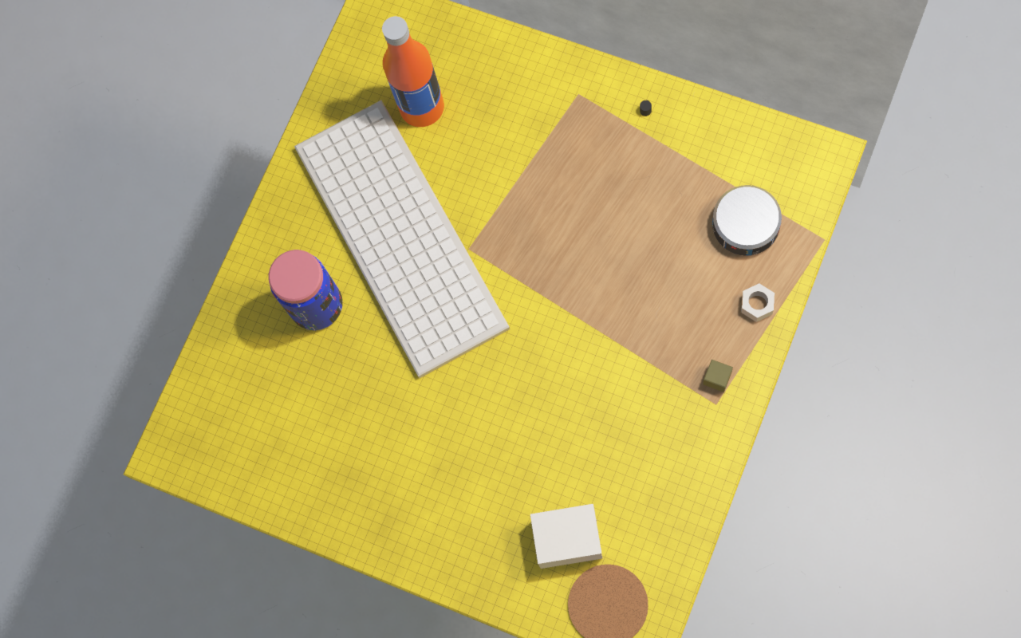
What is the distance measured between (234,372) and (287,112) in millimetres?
1074

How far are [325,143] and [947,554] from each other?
1.301 metres

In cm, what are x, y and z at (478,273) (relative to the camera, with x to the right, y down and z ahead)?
(-4.1, -5.7, 200.1)

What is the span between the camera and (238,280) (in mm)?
2041

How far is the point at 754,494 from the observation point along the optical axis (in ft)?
8.877

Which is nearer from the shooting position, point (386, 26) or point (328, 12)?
point (386, 26)

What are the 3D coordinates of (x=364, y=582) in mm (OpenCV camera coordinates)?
(-251, 455, 2721)

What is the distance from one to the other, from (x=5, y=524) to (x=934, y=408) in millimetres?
1646

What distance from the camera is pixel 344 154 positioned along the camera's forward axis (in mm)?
2061

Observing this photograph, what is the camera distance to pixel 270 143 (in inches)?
116.57

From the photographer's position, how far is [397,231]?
2.025 metres

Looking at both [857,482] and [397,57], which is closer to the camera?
[397,57]

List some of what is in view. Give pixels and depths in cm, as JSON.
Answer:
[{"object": "cube", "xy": [718, 376], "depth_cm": 192.4}, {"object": "can", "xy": [747, 220], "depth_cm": 196.7}]

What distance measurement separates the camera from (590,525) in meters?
1.868

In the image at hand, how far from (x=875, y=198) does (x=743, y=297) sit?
0.968 meters

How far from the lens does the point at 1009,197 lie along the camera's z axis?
2811mm

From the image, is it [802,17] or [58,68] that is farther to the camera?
[58,68]

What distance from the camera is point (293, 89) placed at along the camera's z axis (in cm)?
298.7
